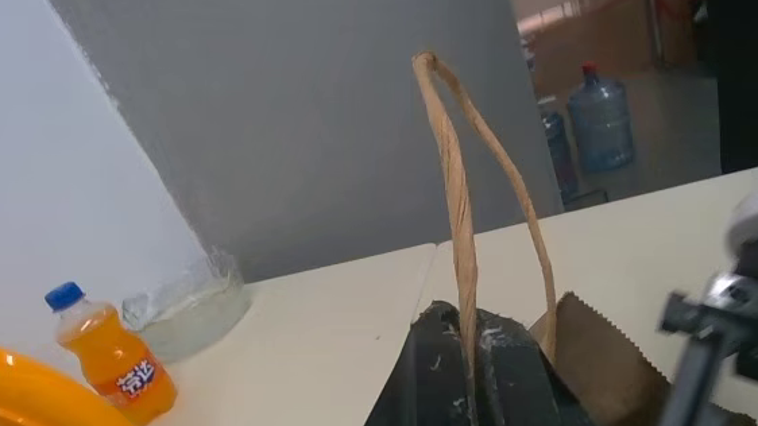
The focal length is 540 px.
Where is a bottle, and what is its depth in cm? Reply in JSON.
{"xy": [118, 364], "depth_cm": 48.4}
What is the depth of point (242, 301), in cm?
65.8
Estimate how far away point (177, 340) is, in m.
0.602
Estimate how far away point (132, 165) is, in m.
0.724
